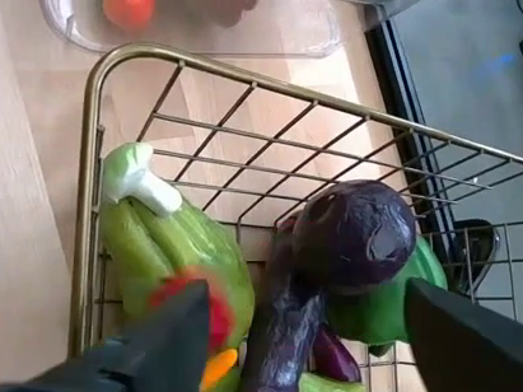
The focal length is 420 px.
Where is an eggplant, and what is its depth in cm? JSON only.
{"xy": [356, 229], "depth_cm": 21.1}
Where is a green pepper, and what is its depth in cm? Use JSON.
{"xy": [364, 316], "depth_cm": 26.5}
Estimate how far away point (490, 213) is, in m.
1.927
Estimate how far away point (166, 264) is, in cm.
19.2
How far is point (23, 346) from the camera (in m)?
0.208
